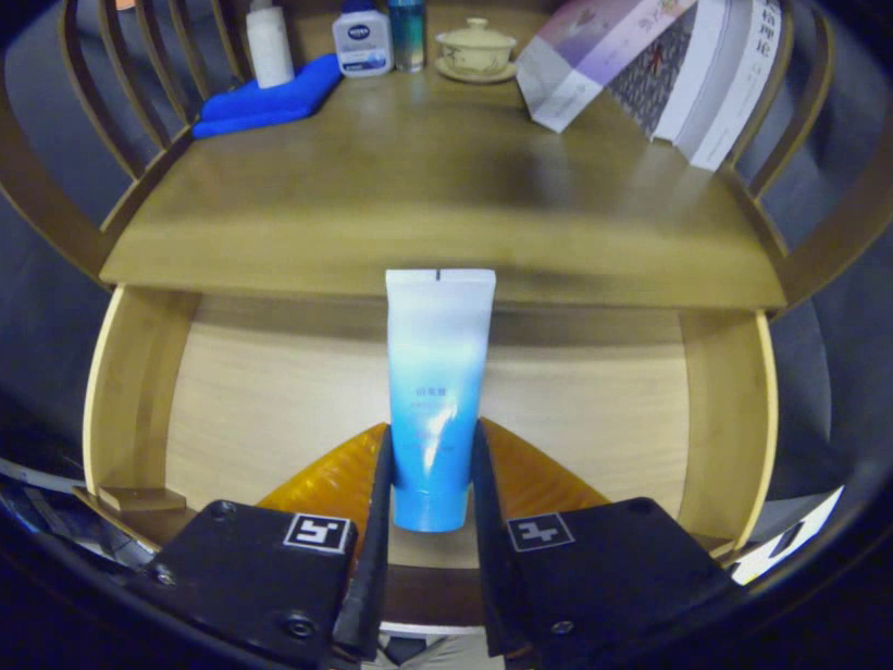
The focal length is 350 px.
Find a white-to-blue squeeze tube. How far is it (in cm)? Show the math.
Pixel: (435, 392)
Opposite edges: (389, 401), (479, 401)
Apparent size = 479 - 389 = 90 px
Actual size ≈ 3.2 cm
Depth = focal length × actual size / apparent size = 350 × 3.2 / 90 = 12.4 cm
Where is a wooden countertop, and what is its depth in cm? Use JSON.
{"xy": [439, 196], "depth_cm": 20.8}
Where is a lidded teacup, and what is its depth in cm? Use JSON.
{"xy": [478, 49], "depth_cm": 25.5}
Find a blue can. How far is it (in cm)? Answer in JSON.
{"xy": [408, 27], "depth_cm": 27.0}
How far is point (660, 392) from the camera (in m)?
0.248
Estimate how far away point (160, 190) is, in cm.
22.8
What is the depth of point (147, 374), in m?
0.210
